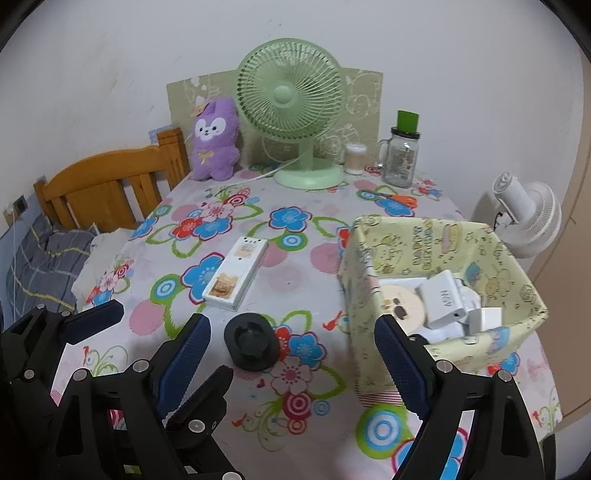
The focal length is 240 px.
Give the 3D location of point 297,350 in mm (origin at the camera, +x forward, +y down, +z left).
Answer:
(227, 114, -2)

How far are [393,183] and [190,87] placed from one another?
606 mm

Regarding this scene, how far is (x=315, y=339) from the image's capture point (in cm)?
23.6

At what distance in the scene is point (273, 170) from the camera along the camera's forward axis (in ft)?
2.01

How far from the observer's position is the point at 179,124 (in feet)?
1.91

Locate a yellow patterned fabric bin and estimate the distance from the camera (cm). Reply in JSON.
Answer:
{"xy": [444, 236], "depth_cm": 24.5}

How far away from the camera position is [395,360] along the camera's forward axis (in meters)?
0.08

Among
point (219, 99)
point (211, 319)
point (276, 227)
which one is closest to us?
point (211, 319)

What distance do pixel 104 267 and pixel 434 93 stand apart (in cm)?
96.3

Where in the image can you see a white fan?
[524,213]

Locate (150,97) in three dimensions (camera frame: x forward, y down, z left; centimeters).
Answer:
(51.7, -43.7, 43.1)

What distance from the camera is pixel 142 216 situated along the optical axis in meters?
0.77

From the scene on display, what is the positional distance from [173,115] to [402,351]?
753 millimetres

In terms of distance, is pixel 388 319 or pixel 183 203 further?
pixel 183 203

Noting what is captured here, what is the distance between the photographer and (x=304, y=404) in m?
0.18

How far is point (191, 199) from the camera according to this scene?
1.644 ft

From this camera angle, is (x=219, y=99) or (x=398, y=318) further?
(x=219, y=99)

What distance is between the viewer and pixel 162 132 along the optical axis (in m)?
0.55

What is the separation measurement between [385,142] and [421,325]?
539mm
